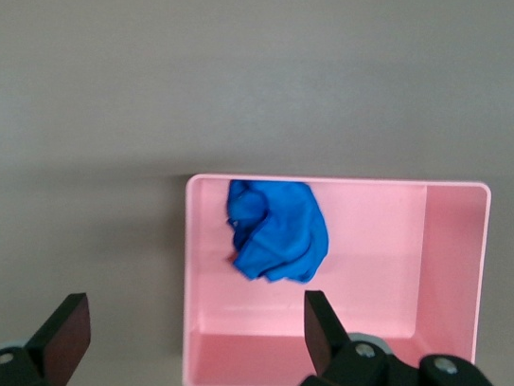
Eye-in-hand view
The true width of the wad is 4.7 inches.
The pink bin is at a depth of 17.5 inches.
